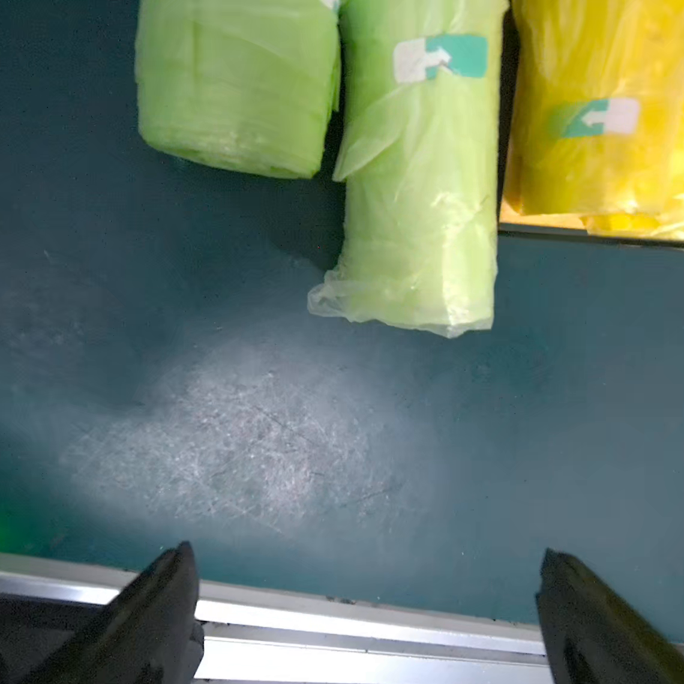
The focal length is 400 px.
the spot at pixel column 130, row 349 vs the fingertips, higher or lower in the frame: higher
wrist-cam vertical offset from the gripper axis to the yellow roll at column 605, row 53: 11 cm up
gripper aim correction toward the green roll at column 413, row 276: 1 cm to the right, 5 cm up
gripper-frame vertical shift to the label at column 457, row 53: 11 cm up
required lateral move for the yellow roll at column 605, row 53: right
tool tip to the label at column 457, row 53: 13 cm
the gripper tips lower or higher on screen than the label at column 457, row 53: lower
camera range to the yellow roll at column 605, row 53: 12 cm
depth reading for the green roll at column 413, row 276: 13 cm
